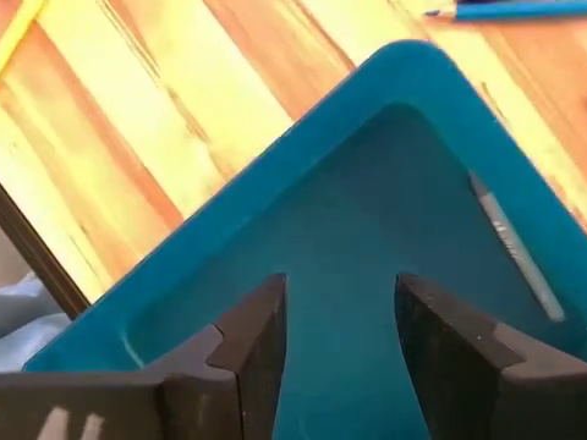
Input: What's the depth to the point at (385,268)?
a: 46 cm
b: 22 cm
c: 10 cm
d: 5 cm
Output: b
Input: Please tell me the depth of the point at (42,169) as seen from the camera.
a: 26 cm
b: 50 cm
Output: a
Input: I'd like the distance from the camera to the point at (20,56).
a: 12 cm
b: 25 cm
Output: b
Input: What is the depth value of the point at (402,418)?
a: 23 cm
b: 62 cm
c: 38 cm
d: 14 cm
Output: a
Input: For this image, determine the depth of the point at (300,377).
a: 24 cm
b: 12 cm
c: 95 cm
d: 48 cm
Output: a
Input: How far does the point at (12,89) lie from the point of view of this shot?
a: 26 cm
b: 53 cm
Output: a
